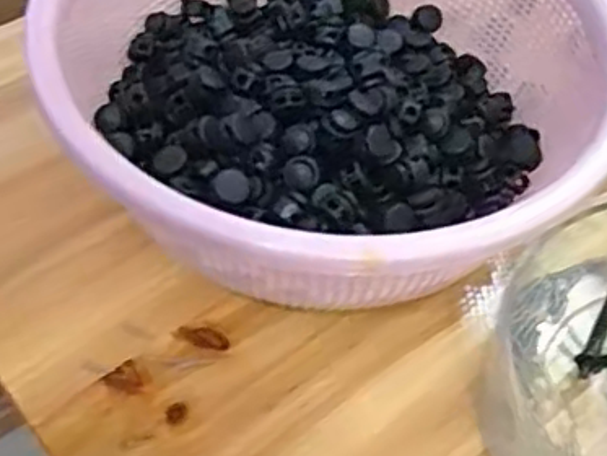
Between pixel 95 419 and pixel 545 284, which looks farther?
pixel 545 284

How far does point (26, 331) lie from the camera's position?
42.8 centimetres

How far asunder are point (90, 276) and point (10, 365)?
5.8 centimetres

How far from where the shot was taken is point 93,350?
42.3 centimetres

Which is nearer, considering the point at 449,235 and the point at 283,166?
the point at 449,235

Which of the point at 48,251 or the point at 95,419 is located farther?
the point at 48,251

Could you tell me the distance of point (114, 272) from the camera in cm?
45.0

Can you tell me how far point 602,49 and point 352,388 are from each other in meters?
0.203

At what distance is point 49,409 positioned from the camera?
405 millimetres

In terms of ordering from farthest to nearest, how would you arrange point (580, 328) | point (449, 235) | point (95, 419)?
point (580, 328), point (95, 419), point (449, 235)

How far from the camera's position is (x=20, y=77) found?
0.529 m

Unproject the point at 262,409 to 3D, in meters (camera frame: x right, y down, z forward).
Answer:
(-0.018, 0.081, 0.410)

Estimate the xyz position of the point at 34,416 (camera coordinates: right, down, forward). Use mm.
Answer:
(-118, 82, 403)

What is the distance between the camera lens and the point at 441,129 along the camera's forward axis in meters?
0.469

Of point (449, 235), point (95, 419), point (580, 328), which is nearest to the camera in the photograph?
point (449, 235)

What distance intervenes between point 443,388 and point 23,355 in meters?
0.193

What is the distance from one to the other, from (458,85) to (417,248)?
7.11 inches

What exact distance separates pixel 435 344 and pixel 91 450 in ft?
0.540

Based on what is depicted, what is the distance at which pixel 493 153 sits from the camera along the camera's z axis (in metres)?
0.473

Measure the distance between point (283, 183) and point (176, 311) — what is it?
0.266ft

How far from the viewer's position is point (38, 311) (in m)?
0.436

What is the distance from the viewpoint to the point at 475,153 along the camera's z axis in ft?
1.539

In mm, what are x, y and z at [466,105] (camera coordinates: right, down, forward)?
(88, -67, 490)
